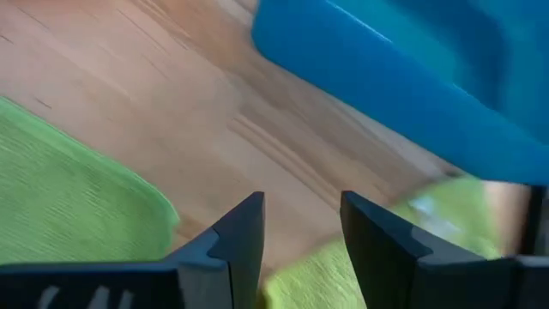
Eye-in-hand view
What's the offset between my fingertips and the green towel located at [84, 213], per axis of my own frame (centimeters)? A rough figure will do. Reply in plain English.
The fingertips will meet the green towel located at [84, 213] after a gripper-frame move of 10 centimeters to the left, 1 centimeter down and 1 centimeter forward.

